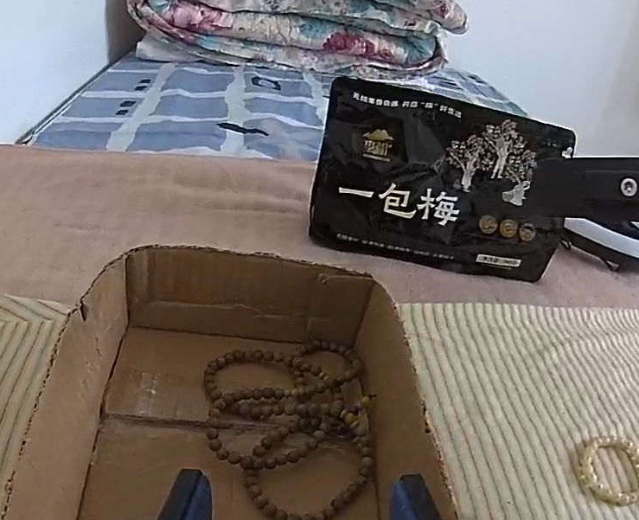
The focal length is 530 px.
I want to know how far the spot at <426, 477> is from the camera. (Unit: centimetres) 22.2 cm
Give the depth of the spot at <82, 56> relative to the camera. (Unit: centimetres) 90.3 cm
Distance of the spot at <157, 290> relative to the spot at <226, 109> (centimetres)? 56.5 cm
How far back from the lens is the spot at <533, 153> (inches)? 18.2 in
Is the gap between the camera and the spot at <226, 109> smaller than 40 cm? No
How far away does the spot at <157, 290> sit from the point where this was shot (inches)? 12.9 in
